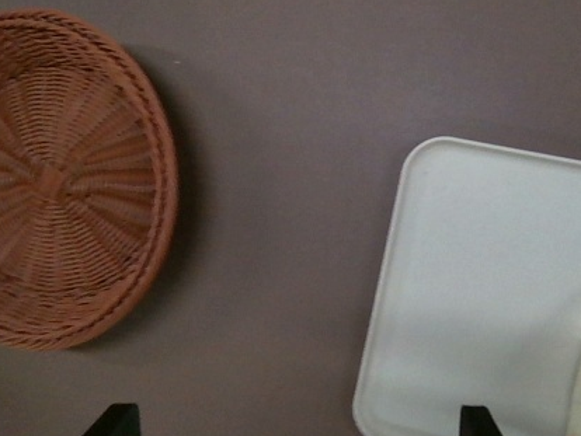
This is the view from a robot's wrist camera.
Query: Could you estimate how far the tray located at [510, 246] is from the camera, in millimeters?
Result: 423 mm
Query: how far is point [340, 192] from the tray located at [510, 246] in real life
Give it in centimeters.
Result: 14.7 cm
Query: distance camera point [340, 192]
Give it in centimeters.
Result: 46.6 cm
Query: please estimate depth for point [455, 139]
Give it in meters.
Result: 0.431 m
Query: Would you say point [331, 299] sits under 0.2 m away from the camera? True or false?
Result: false
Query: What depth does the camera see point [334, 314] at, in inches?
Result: 18.4 in
